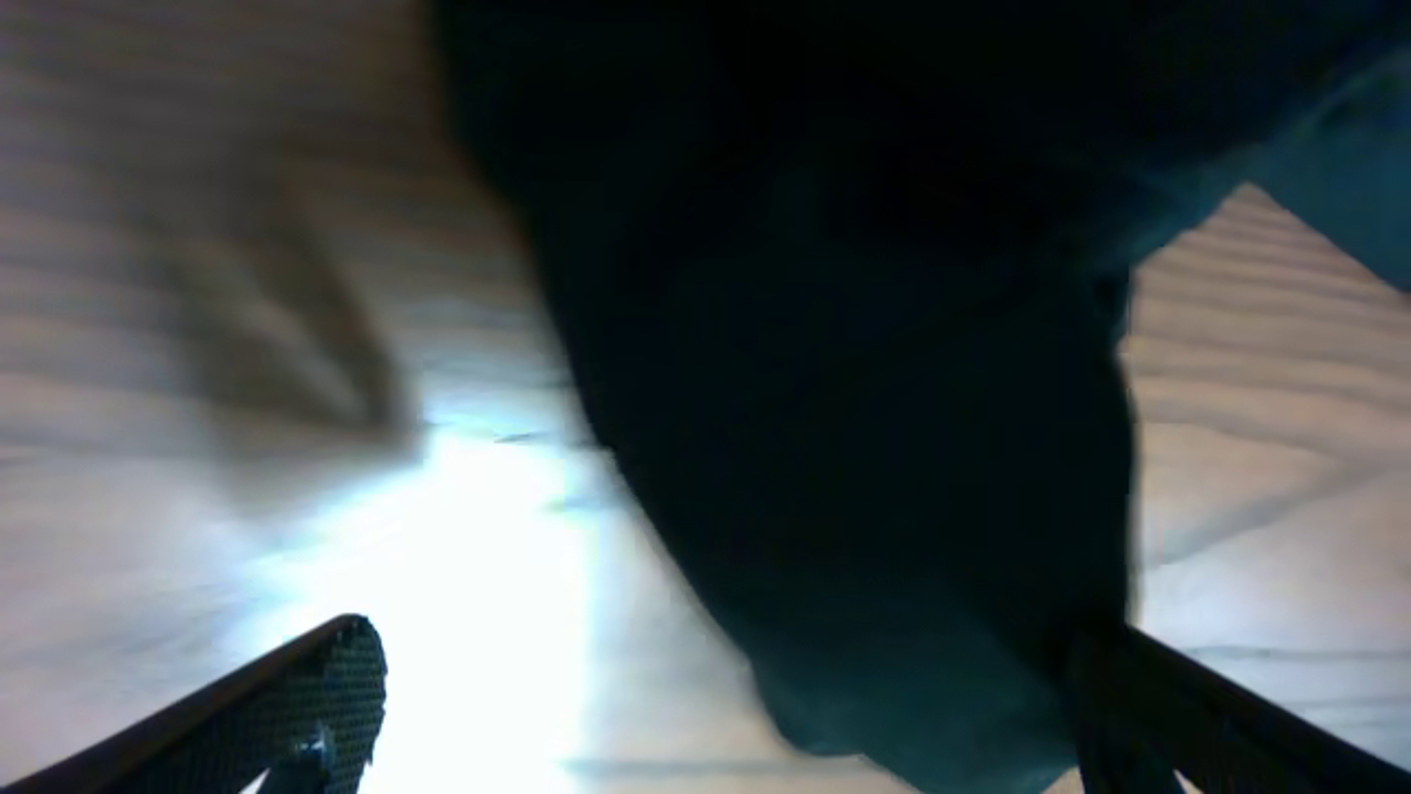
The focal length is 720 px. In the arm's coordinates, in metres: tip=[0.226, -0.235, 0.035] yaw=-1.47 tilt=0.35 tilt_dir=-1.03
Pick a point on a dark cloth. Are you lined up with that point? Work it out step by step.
Dark cloth: at (949, 122)
Spot straight below the gripper: (630, 504)
Error right in the picture ≈ 0.052 m
Error up in the picture ≈ 0.070 m
Picture right, in the arm's axes = (cos(yaw), sin(yaw)) = (cos(-1.47), sin(-1.47)) = (0.101, -0.995)
Picture up, in the arm's axes = (-sin(yaw), cos(yaw)) = (0.995, 0.101)
Move = error right × picture right + error up × picture up = 0.052 × (0.101, -0.995) + 0.070 × (0.995, 0.101) = (0.075, -0.045) m
Goal = tip + move = (0.226, -0.235) + (0.075, -0.045) = (0.301, -0.280) m
Distance to move = √(0.075² + (-0.045)²) = 0.087 m
Lined up (within 0.02 m)? 0.087 ≥ 0.02, so no
